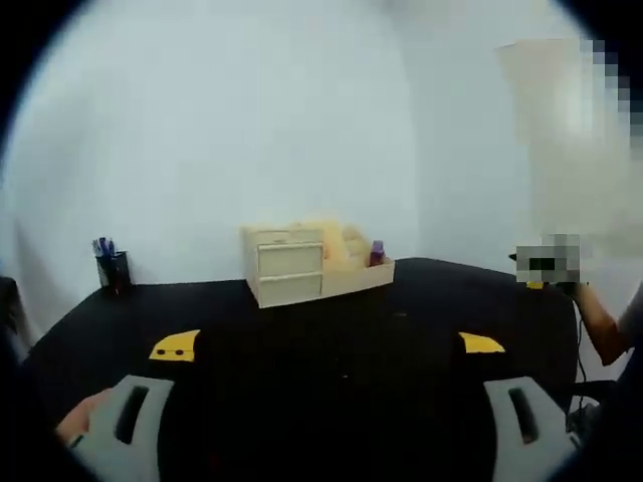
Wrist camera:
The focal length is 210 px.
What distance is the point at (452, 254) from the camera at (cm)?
75.2 centimetres
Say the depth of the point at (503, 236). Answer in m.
0.553 metres
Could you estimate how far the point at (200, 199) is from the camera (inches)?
18.5 inches
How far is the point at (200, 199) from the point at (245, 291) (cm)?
26.2 centimetres
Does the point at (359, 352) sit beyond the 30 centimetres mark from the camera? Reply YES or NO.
NO
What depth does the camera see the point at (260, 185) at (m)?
0.546 metres
